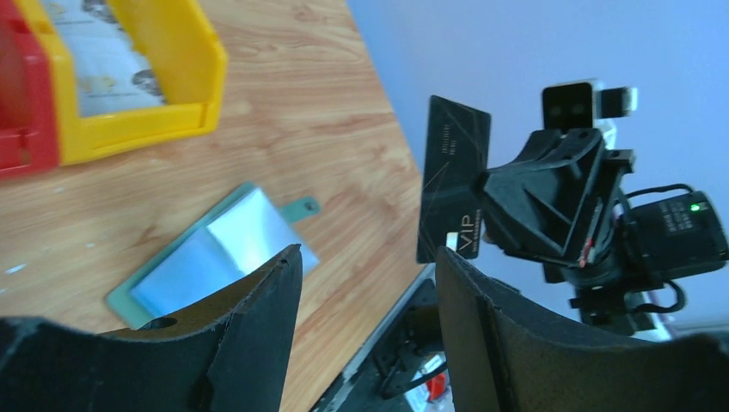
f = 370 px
Looking at the image, is the yellow bin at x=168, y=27 situated on the gripper's left or right?
Horizontally, the yellow bin is offset from the gripper to the left.
Tell me which way, left or right, the TCP should go for the black credit card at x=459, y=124.
With the gripper as reference, the black credit card sits to the right.
Question for the scene: gripper goes 0.2 metres ahead in its facing direction — is the black credit card still beyond it? Return a boolean.
false
How far forward must the end effector still travel before its fingertips come level with the yellow bin?
The forward distance from the fingertips along the approach axis to the yellow bin is 0.210 metres.
